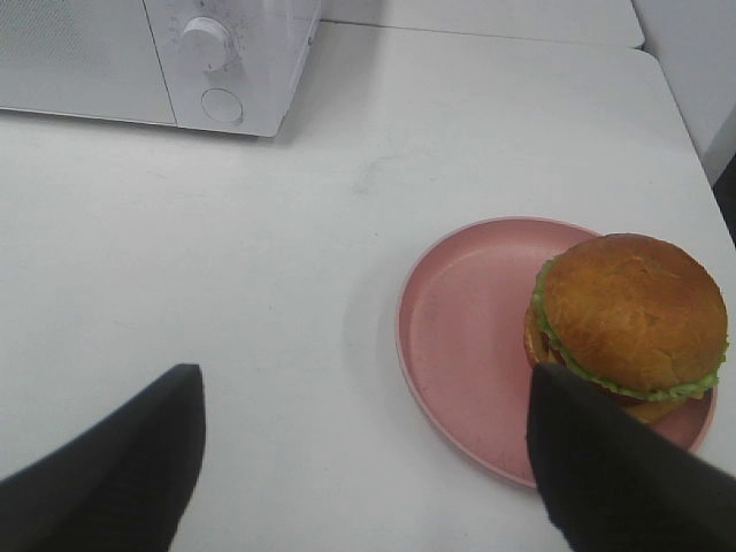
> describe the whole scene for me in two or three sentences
A burger with lettuce sits on the right side of a pink round plate on a white tabletop. A grey panel with a round knob and a round button stands at the top left. Two dark gripper fingers show at the bottom edge of the view.
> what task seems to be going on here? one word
Serving
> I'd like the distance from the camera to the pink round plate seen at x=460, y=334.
Approximately 400 millimetres
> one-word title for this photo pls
Burger
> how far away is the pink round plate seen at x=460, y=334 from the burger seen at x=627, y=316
Approximately 120 millimetres
